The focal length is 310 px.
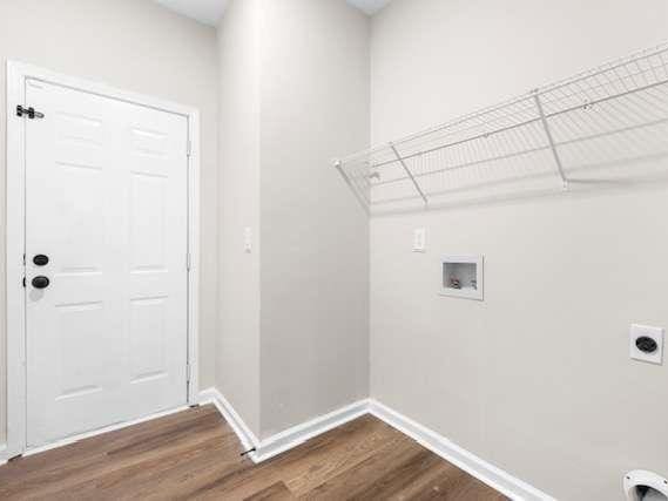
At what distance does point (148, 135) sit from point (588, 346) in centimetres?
258

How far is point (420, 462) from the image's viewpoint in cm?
160

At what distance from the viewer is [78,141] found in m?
1.85

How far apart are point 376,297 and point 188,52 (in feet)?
6.96

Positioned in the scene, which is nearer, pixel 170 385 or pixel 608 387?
pixel 608 387

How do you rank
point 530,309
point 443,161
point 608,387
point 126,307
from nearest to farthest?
1. point 608,387
2. point 530,309
3. point 443,161
4. point 126,307

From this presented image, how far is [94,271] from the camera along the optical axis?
192cm

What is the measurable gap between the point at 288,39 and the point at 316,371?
1931mm

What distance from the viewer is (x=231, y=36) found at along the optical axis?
80.4 inches

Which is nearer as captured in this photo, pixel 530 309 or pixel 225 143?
pixel 530 309

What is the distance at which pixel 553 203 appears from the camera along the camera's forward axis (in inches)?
49.0

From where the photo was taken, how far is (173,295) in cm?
217

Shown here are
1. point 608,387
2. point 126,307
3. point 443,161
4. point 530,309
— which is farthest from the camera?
point 126,307

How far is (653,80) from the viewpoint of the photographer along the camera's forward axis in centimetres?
103

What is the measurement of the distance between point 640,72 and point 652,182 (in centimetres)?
37

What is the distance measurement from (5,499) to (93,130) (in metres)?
1.85

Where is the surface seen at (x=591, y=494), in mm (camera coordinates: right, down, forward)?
(975, 924, 1152)

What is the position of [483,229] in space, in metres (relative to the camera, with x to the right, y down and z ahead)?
(0.73, -0.10, 1.50)

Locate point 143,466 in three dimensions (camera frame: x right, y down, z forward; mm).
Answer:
(-957, 1090, 1629)

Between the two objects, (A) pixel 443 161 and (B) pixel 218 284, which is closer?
(A) pixel 443 161

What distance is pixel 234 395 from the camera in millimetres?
2010

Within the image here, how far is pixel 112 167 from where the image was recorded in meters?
1.95

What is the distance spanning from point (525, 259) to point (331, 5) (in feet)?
6.18
